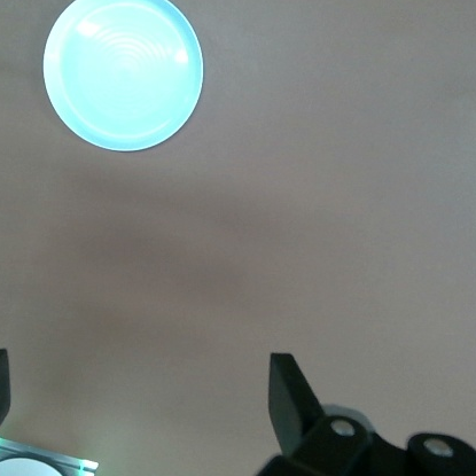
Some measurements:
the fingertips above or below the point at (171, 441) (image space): above
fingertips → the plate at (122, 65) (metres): 0.428
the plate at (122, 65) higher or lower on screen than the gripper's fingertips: higher
